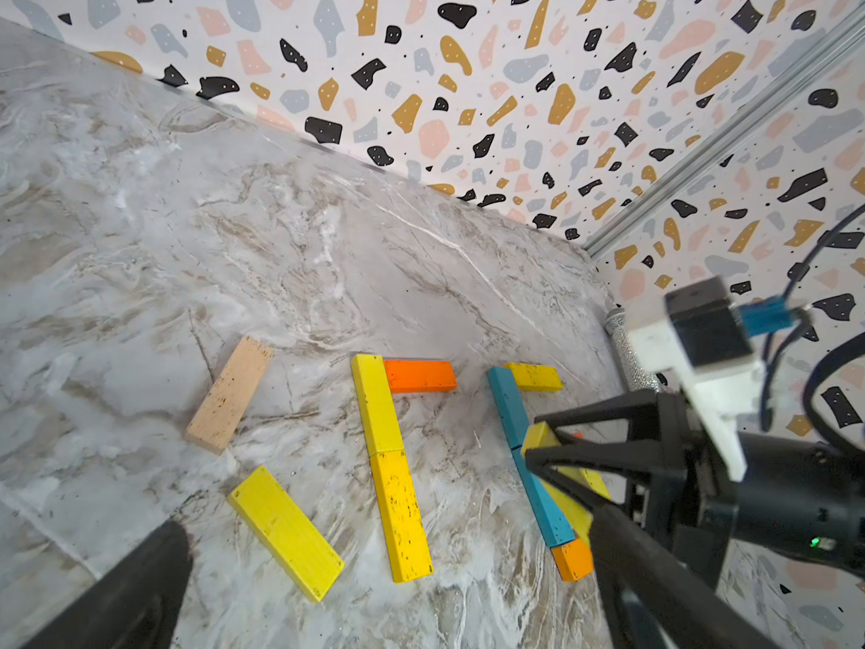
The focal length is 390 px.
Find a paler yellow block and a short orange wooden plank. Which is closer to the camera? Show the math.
Paler yellow block: pixel (310, 561), depth ≈ 26.3 cm
Short orange wooden plank: pixel (414, 375), depth ≈ 39.2 cm
Depths: 26.3 < 39.2
Closer: paler yellow block
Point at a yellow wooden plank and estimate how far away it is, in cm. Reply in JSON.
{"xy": [406, 538], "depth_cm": 30.1}
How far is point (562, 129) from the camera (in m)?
0.643
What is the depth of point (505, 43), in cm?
52.1
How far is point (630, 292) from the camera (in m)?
0.808
